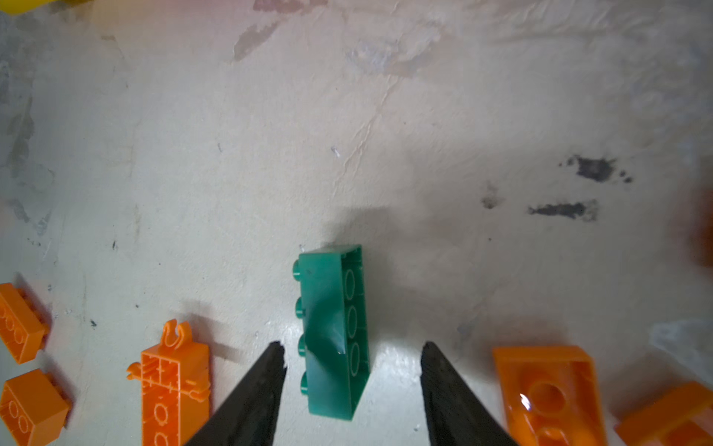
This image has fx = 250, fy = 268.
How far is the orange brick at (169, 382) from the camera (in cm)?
15.4
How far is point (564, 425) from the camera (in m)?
0.094
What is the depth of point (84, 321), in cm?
20.3
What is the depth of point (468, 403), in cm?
6.6
